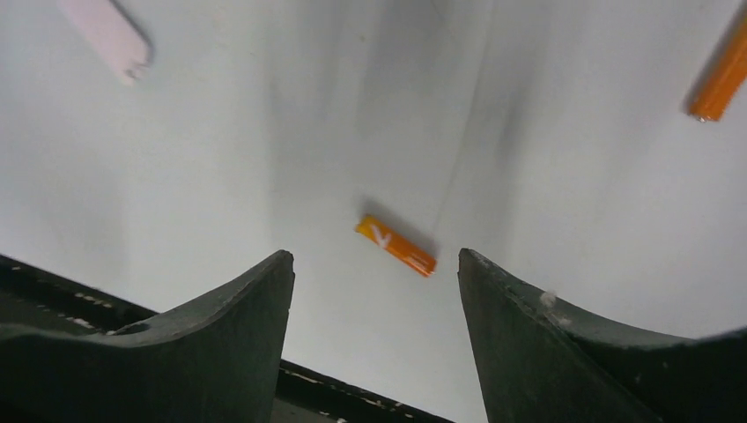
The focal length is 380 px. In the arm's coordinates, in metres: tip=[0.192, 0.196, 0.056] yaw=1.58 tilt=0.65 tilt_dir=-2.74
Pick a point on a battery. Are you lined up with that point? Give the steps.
Battery: pixel (396, 245)
Spot straight below the gripper: (400, 222)
Gap right in the image ~ -0.001 m
Gap up in the image ~ -0.010 m
Image right, in the arm's axes = (cos(yaw), sin(yaw)) = (cos(1.58), sin(1.58)) = (-0.009, 1.000)
Image up, in the arm's axes = (-sin(yaw), cos(yaw)) = (-1.000, -0.009)
Move = gap right * image right + gap up * image up = -0.001 * (-0.009, 1.000) + (-0.010) * (-1.000, -0.009) = (0.010, -0.001) m
Target = tip + move = (0.192, 0.196) + (0.010, -0.001) = (0.202, 0.195) m
Length of the move = sqrt(0.010**2 + (-0.001)**2) = 0.010 m
Lined up (within 0.02 m)? 0.010 < 0.02, so yes
